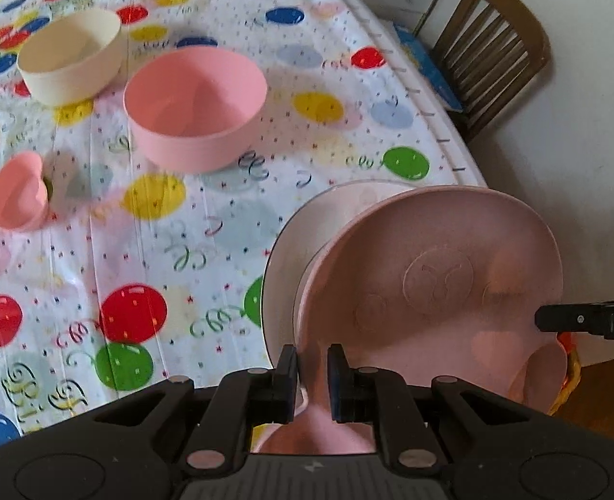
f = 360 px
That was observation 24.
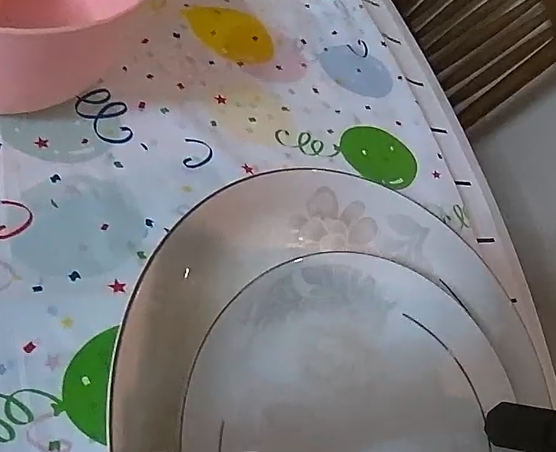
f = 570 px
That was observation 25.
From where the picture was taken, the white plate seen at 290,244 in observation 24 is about 9 in away.
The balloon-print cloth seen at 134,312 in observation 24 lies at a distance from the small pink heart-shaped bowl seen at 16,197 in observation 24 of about 6 in.
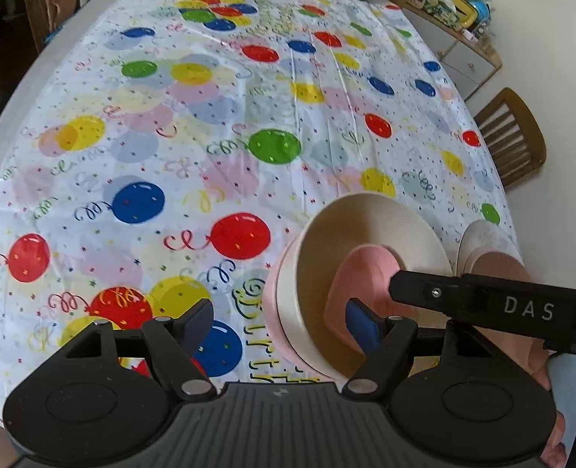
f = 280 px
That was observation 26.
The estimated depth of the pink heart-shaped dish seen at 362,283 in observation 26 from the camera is 7 in.
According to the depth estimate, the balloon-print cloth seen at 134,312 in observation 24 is 9 in from the camera.
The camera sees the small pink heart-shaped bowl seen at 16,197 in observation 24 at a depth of 9 in.
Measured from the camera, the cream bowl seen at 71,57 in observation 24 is 12 in away.
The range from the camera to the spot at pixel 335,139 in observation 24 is 13 in.
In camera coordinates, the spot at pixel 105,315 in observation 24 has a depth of 9 in.
